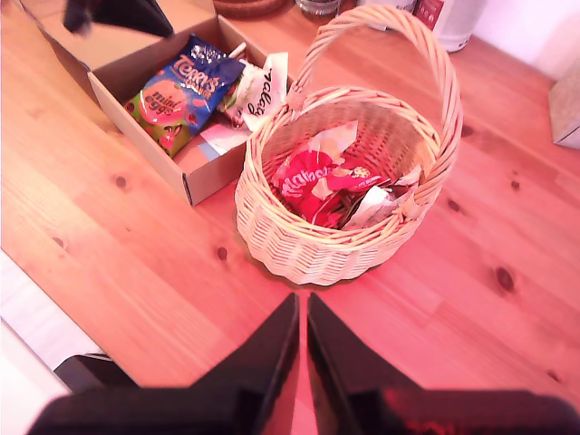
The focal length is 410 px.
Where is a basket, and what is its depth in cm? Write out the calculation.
Location: (308, 246)
Endpoints: (271, 271), (431, 35)
Span in pixels = √((431 - 271)² + (271 - 35)²) = 285 px
Real span ≈ 23.5 cm
Distance from the camera = focal length · real span / span in pixels = 410 · 23.5 / 285 = 33.8 cm
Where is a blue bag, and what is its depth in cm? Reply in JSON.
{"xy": [195, 73], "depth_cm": 52.8}
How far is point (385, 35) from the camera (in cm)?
69.2
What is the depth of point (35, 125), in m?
0.529
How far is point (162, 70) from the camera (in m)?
0.536
